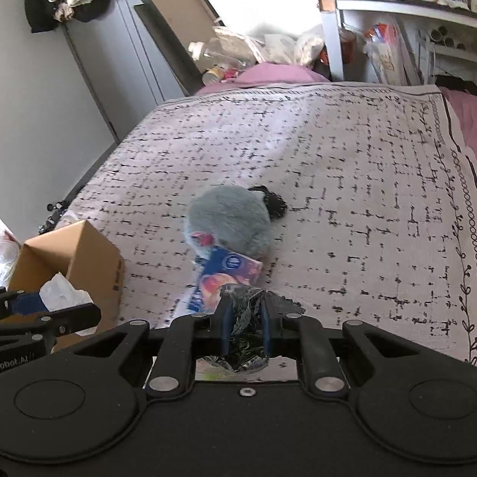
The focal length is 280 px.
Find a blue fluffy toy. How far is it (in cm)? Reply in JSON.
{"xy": [232, 218], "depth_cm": 28.4}
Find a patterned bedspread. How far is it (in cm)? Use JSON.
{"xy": [391, 233], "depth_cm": 30.6}
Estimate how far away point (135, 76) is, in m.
1.268
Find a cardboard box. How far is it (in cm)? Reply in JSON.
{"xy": [51, 249], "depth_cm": 34.9}
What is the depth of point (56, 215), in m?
1.217
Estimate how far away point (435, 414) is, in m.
0.039
